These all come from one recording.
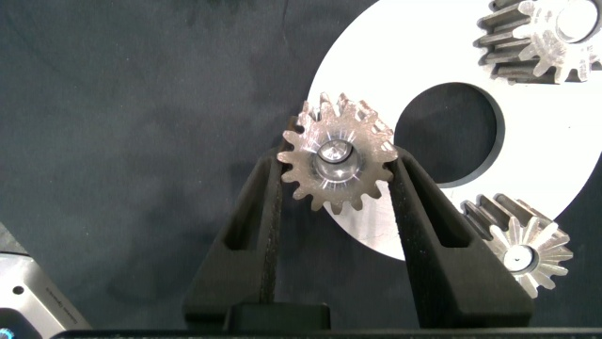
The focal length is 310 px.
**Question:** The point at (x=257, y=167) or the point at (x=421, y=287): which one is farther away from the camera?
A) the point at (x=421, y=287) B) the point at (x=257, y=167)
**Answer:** B) the point at (x=257, y=167)

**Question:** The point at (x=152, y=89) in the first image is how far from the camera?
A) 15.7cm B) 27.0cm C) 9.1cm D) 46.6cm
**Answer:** A) 15.7cm

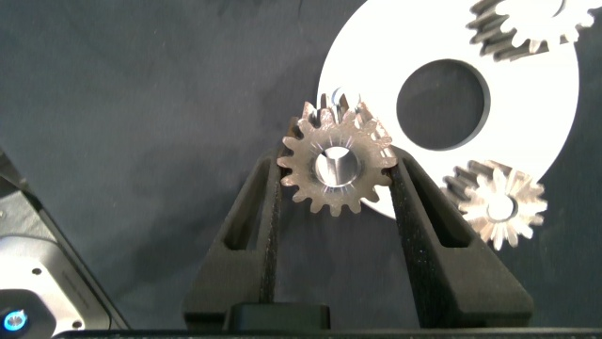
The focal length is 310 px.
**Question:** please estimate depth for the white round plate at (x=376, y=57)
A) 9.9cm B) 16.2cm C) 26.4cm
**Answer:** B) 16.2cm

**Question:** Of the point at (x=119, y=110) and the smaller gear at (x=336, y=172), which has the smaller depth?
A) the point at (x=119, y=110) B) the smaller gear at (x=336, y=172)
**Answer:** B) the smaller gear at (x=336, y=172)

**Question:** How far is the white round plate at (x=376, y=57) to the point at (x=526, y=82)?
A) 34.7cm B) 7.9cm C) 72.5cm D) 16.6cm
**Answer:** B) 7.9cm

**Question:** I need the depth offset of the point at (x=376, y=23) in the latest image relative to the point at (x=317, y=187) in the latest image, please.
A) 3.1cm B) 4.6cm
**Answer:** B) 4.6cm

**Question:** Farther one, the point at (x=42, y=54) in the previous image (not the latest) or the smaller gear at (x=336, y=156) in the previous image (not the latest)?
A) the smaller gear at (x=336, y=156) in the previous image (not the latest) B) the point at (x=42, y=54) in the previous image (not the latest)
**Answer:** B) the point at (x=42, y=54) in the previous image (not the latest)

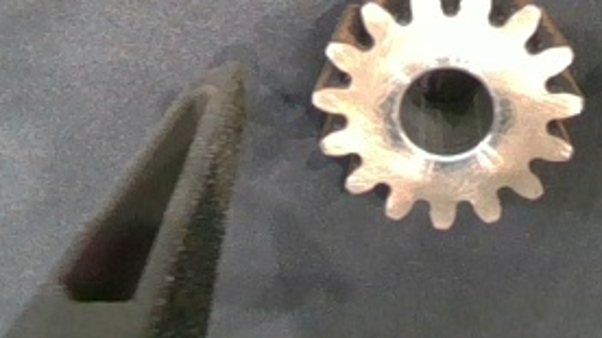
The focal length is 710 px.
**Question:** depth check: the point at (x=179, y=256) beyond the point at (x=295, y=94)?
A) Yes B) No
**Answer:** B) No

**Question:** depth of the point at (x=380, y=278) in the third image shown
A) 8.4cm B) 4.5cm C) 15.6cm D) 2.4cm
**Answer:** C) 15.6cm

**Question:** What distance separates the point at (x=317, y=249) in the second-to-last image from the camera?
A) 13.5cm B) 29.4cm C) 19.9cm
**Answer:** C) 19.9cm

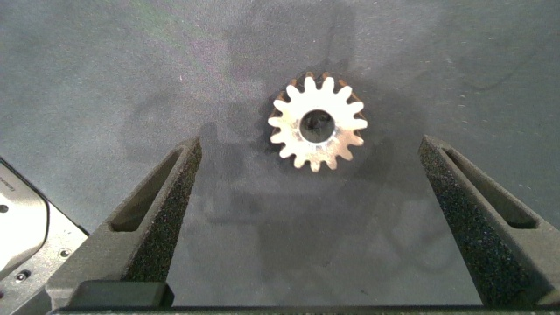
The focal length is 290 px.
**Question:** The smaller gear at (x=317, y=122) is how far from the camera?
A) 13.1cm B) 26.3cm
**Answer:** A) 13.1cm

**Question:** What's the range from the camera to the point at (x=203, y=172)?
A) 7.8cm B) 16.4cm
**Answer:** B) 16.4cm

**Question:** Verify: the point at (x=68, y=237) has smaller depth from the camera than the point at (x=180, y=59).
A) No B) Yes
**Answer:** A) No

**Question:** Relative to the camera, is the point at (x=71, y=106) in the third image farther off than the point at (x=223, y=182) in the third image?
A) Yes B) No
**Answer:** A) Yes

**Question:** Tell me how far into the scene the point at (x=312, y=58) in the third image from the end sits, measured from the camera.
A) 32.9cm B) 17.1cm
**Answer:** B) 17.1cm

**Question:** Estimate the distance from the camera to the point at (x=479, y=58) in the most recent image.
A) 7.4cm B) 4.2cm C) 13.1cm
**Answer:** C) 13.1cm

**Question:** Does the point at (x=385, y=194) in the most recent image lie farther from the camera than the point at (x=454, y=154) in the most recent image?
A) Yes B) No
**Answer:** A) Yes

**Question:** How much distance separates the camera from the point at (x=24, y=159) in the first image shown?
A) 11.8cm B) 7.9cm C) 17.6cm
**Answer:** C) 17.6cm

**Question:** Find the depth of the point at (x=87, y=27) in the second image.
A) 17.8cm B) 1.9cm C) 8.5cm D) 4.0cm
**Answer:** A) 17.8cm

